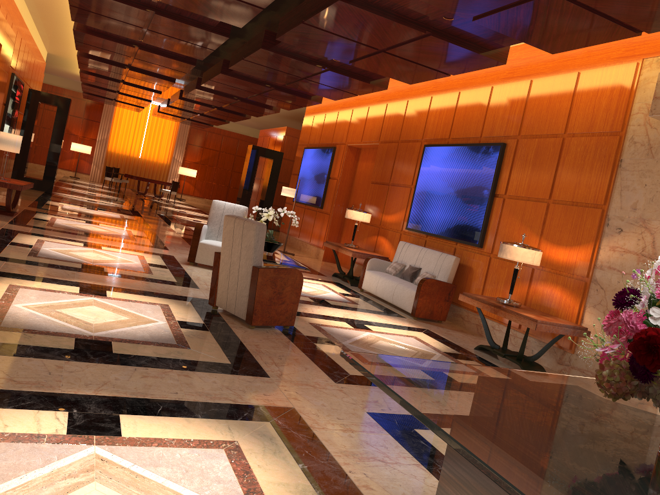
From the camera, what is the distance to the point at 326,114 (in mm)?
14060

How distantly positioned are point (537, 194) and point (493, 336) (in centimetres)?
189

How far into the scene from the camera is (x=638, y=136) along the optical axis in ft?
19.4

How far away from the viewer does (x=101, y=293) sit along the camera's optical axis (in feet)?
17.3

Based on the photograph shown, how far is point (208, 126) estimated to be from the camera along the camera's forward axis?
2259 centimetres

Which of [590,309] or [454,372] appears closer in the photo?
[454,372]

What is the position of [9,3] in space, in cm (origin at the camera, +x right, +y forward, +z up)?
(-603, 1075, 416)

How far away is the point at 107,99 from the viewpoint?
21.0m

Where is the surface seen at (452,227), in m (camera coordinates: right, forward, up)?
(1.80, 8.39, -0.04)

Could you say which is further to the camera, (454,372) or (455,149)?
(455,149)

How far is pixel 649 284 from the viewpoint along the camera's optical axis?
179 centimetres

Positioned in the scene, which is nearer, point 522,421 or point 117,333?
point 522,421

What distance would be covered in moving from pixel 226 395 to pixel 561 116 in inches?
213

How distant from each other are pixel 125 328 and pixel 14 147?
5967 millimetres

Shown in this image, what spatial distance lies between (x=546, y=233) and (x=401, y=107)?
4644 millimetres

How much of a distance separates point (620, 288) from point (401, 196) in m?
4.70

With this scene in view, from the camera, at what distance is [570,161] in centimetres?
664

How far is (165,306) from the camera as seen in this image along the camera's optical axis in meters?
5.33

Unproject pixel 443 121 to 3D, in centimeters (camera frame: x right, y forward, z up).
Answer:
(184, 923, 167)

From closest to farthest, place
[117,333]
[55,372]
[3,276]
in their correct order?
[55,372] → [117,333] → [3,276]

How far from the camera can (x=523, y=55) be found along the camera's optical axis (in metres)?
7.78

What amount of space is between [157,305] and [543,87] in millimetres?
5365

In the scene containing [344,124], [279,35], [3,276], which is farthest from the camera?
[344,124]
